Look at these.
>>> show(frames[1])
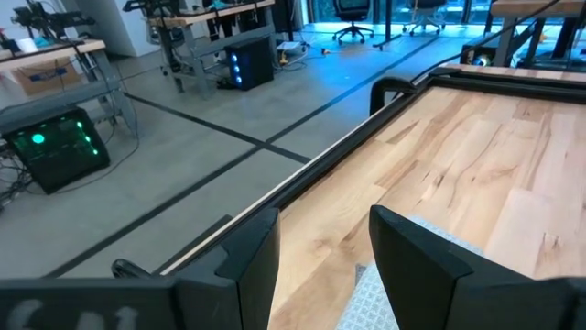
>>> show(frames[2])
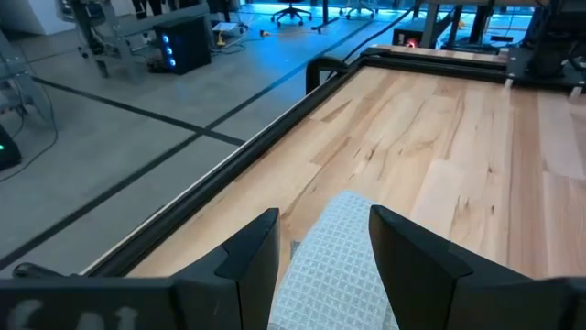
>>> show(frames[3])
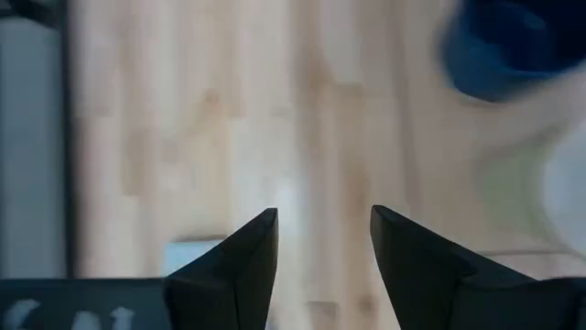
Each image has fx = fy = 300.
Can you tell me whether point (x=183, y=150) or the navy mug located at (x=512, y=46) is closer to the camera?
navy mug located at (x=512, y=46)
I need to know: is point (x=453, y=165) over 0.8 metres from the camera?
No.
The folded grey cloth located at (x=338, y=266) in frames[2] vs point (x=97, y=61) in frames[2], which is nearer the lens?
folded grey cloth located at (x=338, y=266) in frames[2]
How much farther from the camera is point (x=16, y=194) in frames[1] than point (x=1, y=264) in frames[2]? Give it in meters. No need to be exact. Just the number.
0.8
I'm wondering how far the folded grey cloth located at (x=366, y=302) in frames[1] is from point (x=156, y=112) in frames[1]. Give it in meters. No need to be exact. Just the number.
3.4
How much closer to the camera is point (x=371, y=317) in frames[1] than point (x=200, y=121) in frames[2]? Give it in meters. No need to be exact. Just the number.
2.1
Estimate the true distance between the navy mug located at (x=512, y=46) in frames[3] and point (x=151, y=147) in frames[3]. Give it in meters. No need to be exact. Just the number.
0.4
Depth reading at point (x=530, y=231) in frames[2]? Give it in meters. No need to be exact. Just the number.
0.3
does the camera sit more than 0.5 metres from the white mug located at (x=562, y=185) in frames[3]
No.
